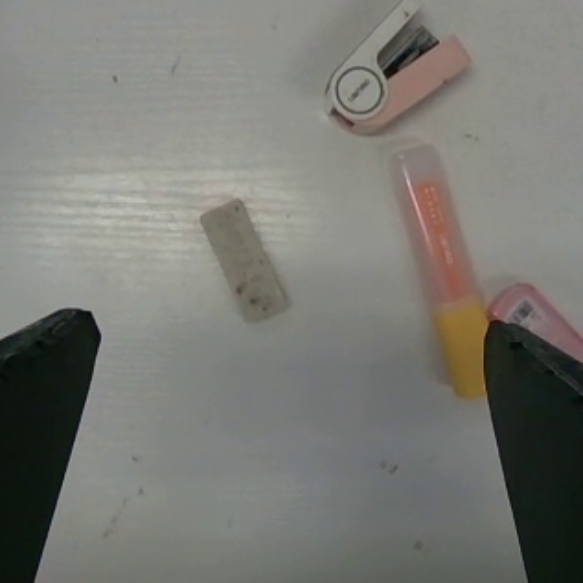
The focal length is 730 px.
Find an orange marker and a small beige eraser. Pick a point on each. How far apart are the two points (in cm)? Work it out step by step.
Orange marker: at (418, 175), depth ≈ 33.0 cm
Small beige eraser: at (251, 276), depth ≈ 32.7 cm
Offset in the image plane ≈ 8.9 cm
Depth offset = 33.0 − 32.7 = 0.3 cm
Straight-line distance = √(offset in the image plane² + depth offset²) = √(8.9² + 0.3²) = 8.9 cm
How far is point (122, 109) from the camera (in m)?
0.33
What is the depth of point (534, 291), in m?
0.34
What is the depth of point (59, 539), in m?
0.33
